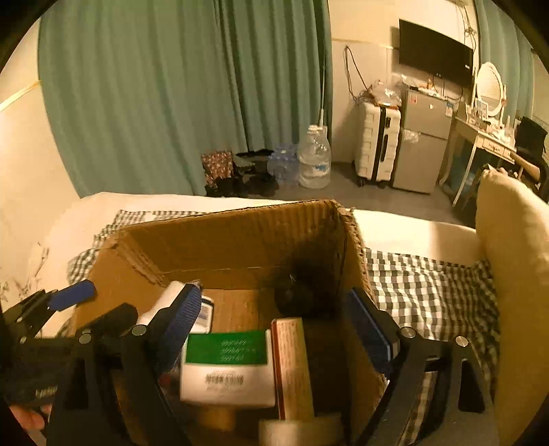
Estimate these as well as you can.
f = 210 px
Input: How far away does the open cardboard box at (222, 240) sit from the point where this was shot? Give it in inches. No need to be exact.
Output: 8
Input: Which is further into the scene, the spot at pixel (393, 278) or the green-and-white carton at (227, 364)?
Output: spot at pixel (393, 278)
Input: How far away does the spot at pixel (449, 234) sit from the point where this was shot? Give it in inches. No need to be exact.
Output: 12
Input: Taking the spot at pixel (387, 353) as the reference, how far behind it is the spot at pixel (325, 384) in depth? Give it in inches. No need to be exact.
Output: 5
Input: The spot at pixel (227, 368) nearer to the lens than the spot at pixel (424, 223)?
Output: yes
